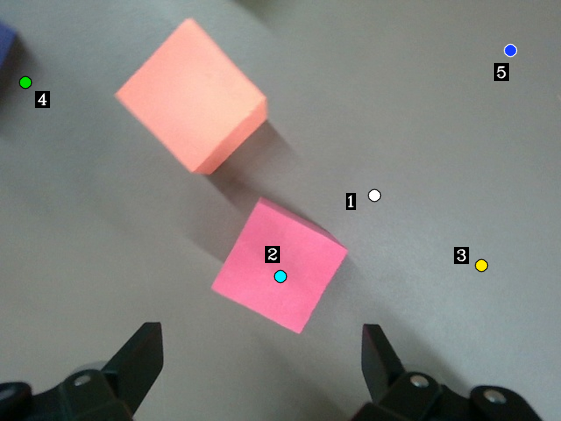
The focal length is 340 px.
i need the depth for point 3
That's 264 mm.
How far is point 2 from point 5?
Somewhere around 236 mm.
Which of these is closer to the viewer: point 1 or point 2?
Closer: point 2
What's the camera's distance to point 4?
Point 4 sits about 243 mm away.
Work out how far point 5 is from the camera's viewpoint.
Estimated at 248 mm.
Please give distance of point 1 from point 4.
~268 mm
